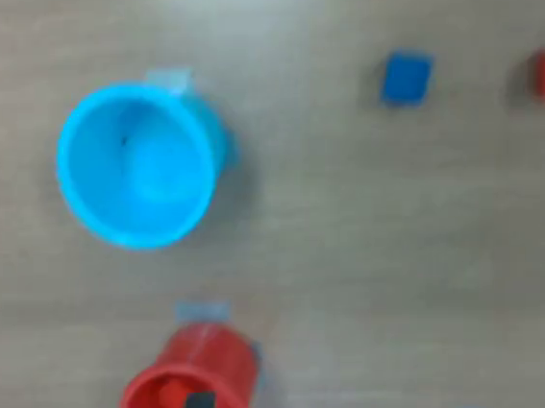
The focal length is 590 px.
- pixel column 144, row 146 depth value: 423 millimeters
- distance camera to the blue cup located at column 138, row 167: 428 millimeters
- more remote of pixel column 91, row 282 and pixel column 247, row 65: pixel column 91, row 282
